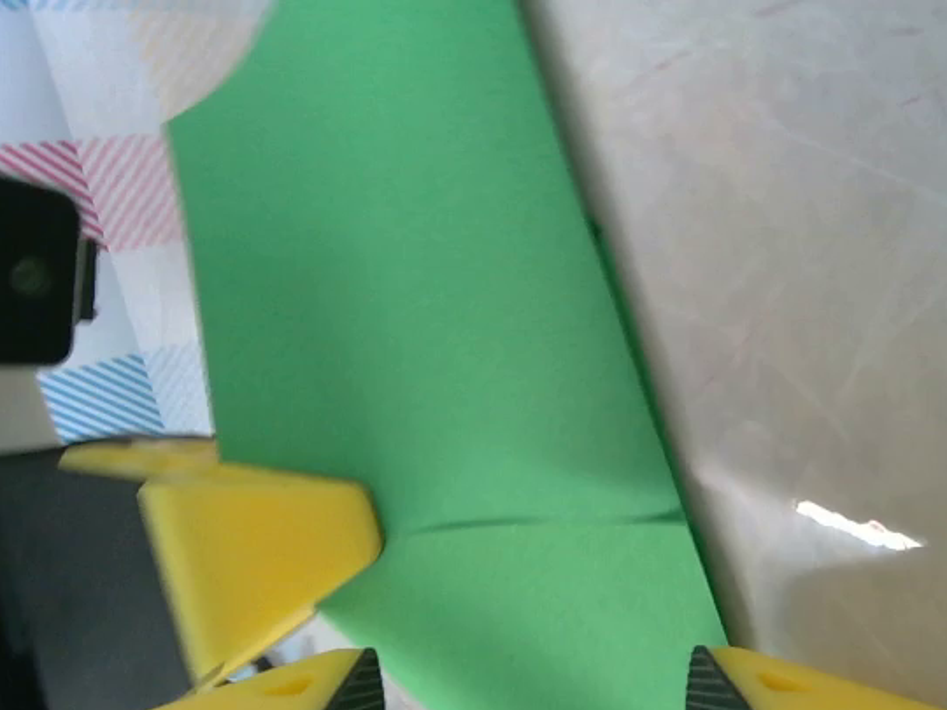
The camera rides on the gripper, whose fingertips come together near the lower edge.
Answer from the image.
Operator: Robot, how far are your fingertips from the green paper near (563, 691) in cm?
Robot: 3.0 cm
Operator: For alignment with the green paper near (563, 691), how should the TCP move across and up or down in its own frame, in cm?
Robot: 0.6 cm to the right / 2.3 cm down
